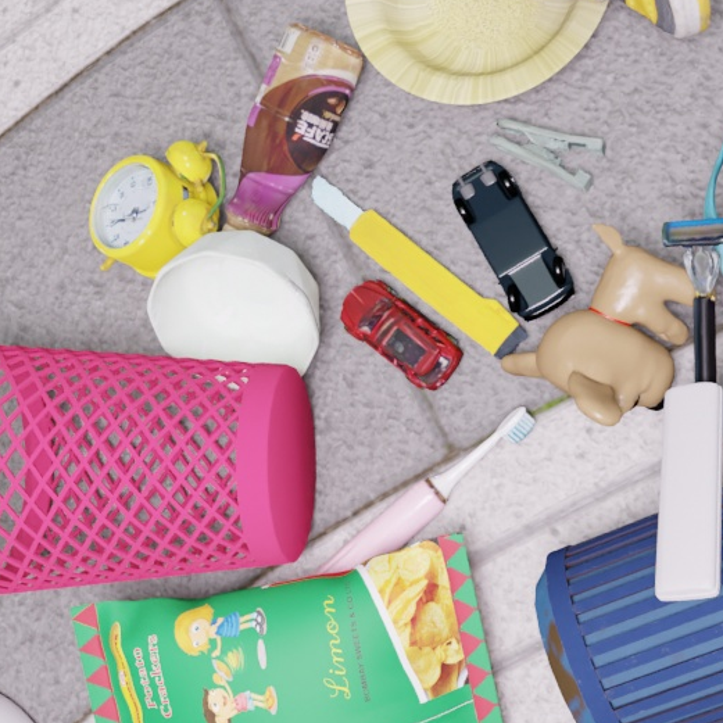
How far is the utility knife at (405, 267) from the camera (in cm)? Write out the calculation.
Edge pixels: (310, 187), (520, 344)
True size across the view ~ 17.7 cm
Apparent size = sqrt((520 - 310)**2 + (344 - 187)**2) = 262 px
Focal length ~ 1270 px
Distance from the camera = focal length * true size / apparent size = 1270 * 17.7 / 262 = 85.8 cm
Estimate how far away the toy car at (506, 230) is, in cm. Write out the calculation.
Edge pixels: (474, 167), (549, 312)
True size across the view ~ 10.7 cm
Apparent size = sqrt((549 - 474)**2 + (312 - 167)**2) = 163 px
Distance from the camera = focal length * true size / apparent size = 1270 * 10.7 / 163 = 83.4 cm
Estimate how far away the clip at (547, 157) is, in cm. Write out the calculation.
Edge pixels: (490, 136), (592, 179)
True size across the view ~ 7.3 cm
Apparent size = sqrt((592 - 490)**2 + (179 - 136)**2) = 111 px
Distance from the camera = focal length * true size / apparent size = 1270 * 7.3 / 111 = 83.5 cm
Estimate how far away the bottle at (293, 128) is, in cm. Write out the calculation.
Edge pixels: (327, 35), (247, 230)
True size across the view ~ 14.6 cm
Apparent size = sqrt((327 - 247)**2 + (230 - 35)**2) = 211 px
Distance from the camera = focal length * true size / apparent size = 1270 * 14.6 / 211 = 87.9 cm
